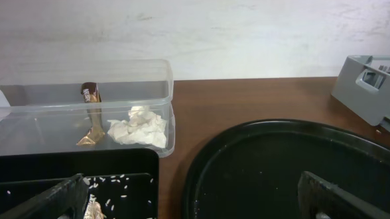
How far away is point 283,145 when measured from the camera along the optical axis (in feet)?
1.25

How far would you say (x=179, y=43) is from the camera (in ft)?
1.91

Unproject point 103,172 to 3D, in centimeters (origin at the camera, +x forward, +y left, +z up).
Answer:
(30.9, 13.1, -9.2)

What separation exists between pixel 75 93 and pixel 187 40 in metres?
0.30

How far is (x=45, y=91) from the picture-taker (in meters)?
0.47

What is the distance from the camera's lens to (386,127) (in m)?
0.42

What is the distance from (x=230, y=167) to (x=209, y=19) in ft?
1.30

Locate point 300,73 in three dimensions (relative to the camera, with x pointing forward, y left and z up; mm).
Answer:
(664, -325, 111)

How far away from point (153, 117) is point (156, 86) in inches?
8.07

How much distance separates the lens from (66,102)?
48.2 centimetres

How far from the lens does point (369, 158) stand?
0.35 m

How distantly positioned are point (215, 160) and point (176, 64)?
1.137ft

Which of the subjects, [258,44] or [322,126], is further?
[258,44]

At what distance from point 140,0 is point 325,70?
22.79 inches

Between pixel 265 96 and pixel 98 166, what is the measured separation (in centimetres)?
42.1

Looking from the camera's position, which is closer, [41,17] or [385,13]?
[41,17]

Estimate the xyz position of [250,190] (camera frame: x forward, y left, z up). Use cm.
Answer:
(29.5, -7.7, -11.2)

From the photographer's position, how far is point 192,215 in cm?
25.5

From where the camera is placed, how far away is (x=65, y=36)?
0.54m

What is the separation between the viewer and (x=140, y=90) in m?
0.51

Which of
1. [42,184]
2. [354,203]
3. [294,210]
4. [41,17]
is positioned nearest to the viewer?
[354,203]

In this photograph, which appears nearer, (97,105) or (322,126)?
(97,105)

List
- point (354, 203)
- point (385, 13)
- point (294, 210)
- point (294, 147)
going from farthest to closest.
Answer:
point (385, 13) > point (294, 147) > point (294, 210) > point (354, 203)
